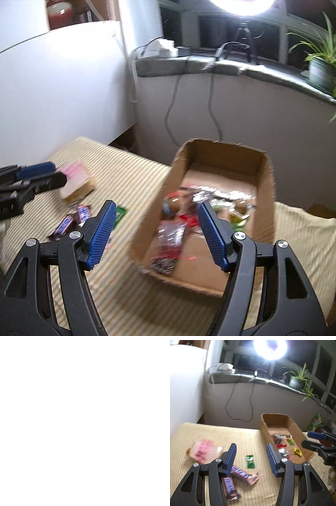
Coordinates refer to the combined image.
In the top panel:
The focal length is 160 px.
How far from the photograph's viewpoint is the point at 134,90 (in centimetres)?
63.0

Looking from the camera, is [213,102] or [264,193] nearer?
[264,193]

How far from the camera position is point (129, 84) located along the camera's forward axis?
2.054 feet

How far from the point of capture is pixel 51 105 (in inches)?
14.64

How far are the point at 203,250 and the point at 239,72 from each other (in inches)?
18.55

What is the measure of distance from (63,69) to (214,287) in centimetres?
64.9

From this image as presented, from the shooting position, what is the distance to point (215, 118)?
0.537m

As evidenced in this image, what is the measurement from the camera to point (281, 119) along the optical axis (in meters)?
0.403

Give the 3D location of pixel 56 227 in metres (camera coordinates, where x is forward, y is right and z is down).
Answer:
(0.247, -0.222, 0.123)

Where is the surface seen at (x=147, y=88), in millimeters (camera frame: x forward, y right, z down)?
(595, -81, -327)

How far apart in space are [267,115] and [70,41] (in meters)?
0.689

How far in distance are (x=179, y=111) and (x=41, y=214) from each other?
56.6cm

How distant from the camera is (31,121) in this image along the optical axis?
32.9cm

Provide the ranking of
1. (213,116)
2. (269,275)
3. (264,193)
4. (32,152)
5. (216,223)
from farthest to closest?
1. (213,116)
2. (32,152)
3. (264,193)
4. (216,223)
5. (269,275)

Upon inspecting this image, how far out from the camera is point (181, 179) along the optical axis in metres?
0.309

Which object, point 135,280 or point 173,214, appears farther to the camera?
point 173,214

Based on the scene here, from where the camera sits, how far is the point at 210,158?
0.335m
